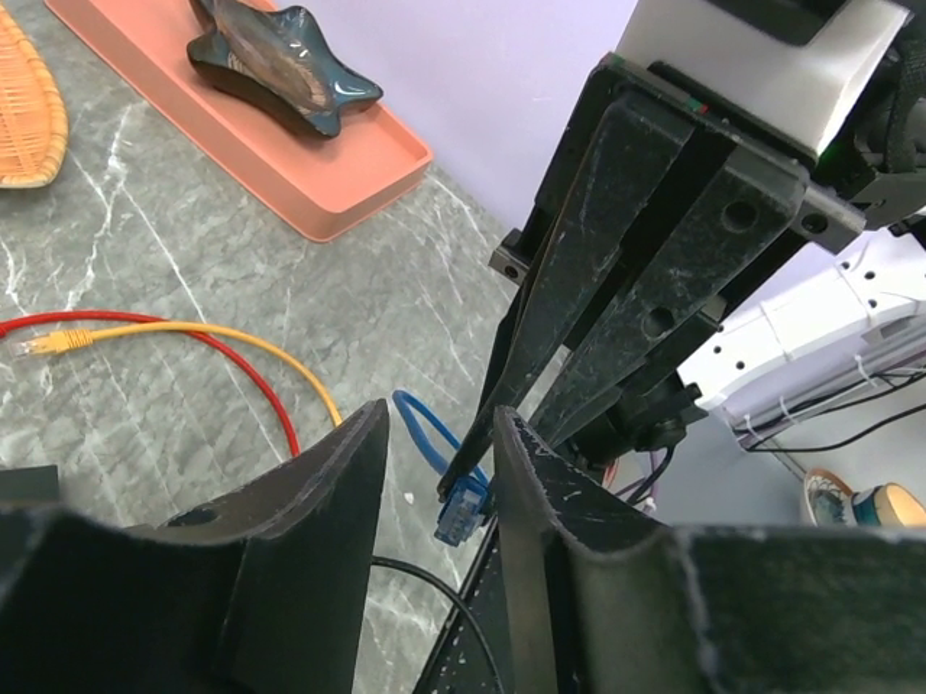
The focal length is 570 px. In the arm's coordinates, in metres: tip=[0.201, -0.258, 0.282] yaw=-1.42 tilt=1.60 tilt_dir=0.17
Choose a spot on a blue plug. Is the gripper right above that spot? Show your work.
Blue plug: pixel (460, 513)
Where the gripper would land: (198, 644)
Error right in the image: about 0.019 m
Error up in the image: about -0.014 m (measured in the arm's xy plane; from this camera angle, the point appears above the landing spot)
Image right, in the arm's axes = (cos(yaw), sin(yaw)) = (cos(-1.42), sin(-1.42)) = (0.150, -0.989)
Image up, in the arm's axes = (-sin(yaw), cos(yaw)) = (0.989, 0.150)
Move = error right * image right + error up * image up = 0.019 * (0.150, -0.989) + (-0.014) * (0.989, 0.150) = (-0.011, -0.021) m
New position = tip + move = (0.201, -0.258) + (-0.011, -0.021) = (0.190, -0.279) m
Length of the move = sqrt((-0.011)^2 + (-0.021)^2) = 0.024 m
Lined up (within 0.02 m)? 0.024 >= 0.02, so no
